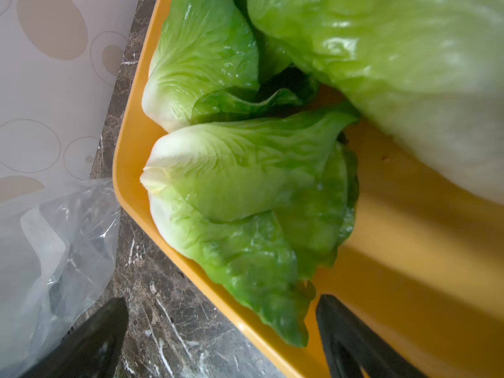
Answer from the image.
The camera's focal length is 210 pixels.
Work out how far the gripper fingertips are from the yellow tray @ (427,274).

13cm

